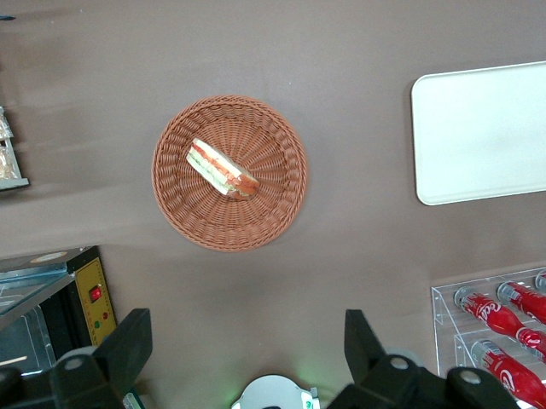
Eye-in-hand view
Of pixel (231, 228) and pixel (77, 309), pixel (77, 309) is higher.
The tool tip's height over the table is 52.9 cm.
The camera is 68.2 cm above the table.
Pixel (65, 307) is 13.4 cm above the table.
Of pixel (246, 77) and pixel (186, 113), pixel (246, 77) is lower.
